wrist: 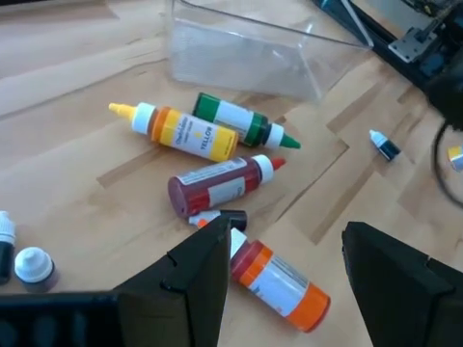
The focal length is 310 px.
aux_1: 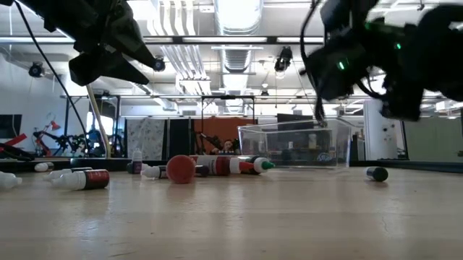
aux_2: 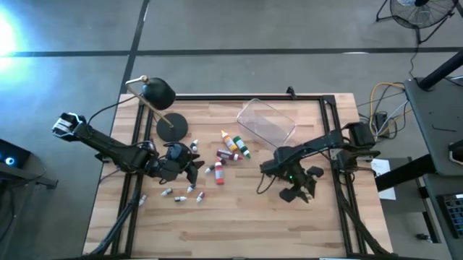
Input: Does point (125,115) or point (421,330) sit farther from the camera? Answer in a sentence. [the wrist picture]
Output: Comparing point (125,115) with point (421,330), the object at greater depth is point (125,115).
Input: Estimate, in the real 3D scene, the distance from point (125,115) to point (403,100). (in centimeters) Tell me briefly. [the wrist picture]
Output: Point (125,115) and point (403,100) are 49.9 cm apart.
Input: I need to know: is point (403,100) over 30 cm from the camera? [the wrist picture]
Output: Yes.
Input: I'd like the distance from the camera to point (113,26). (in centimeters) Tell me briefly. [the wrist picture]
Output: Measured from the camera, point (113,26) is 41.7 cm away.
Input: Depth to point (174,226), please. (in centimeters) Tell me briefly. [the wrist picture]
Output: The distance between the lens and point (174,226) is 28.9 cm.
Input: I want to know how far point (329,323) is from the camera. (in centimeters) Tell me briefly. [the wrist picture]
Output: The scene depth at point (329,323) is 28.2 cm.
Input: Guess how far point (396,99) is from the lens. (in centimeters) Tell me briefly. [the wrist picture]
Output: Measured from the camera, point (396,99) is 56.0 cm away.
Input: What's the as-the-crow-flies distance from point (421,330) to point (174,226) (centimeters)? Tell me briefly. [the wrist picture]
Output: Between point (421,330) and point (174,226), the distance is 24.7 cm.
